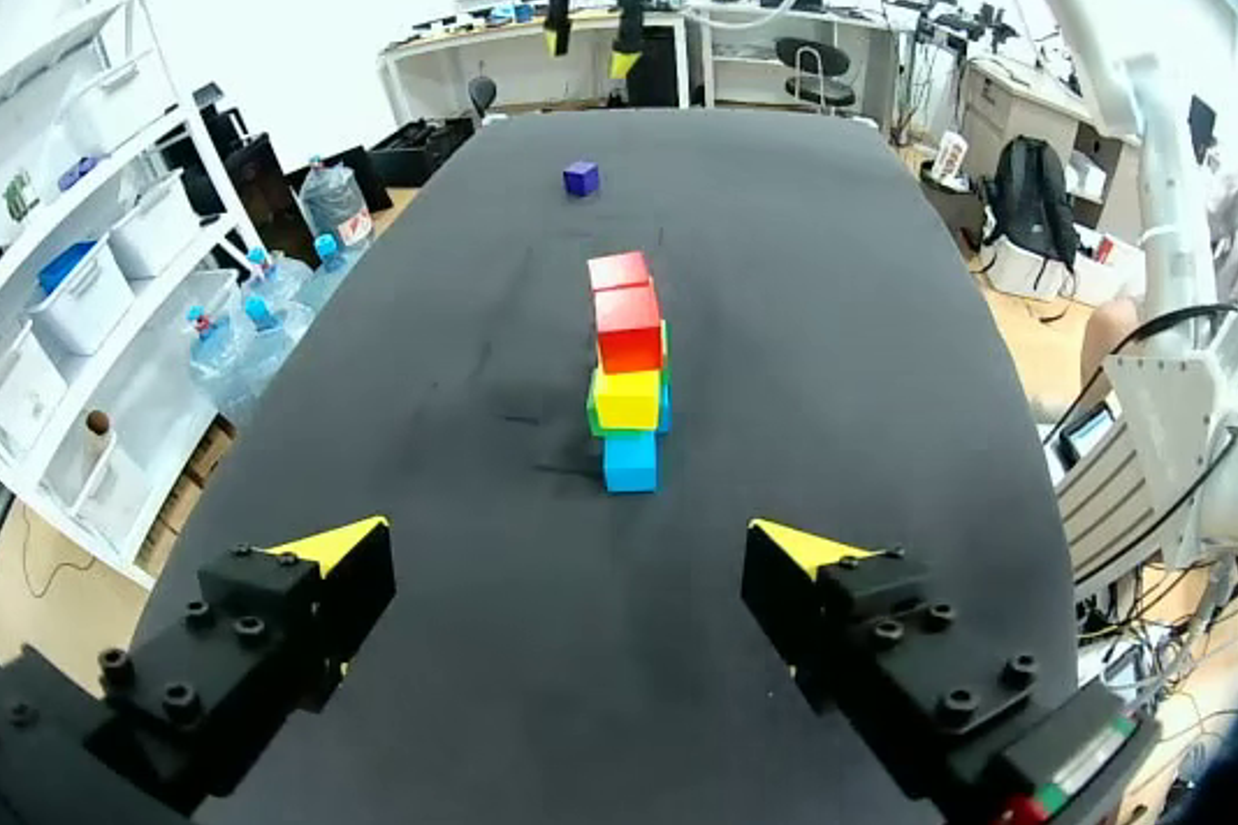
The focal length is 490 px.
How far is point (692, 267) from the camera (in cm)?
43.7
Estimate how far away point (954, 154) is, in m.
1.32
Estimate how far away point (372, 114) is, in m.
2.54
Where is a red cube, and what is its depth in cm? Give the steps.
Position in the image: (627, 316)
Endpoints: (624, 288), (633, 371)
Span in the image = sqrt((633 - 624)^2 + (371 - 288)^2) = 83 px
Real span ≈ 4.2 cm
Depth = focal length * real span / span in the image = 490 * 4.2 / 83 = 24.8 cm
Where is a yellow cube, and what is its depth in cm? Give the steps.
Position in the image: (627, 397)
Endpoints: (592, 399), (659, 399)
Span in the image = 659 - 592 = 67 px
Real span ≈ 3.4 cm
Depth = focal length * real span / span in the image = 490 * 3.4 / 67 = 24.9 cm
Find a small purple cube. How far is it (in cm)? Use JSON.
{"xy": [580, 177], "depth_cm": 54.2}
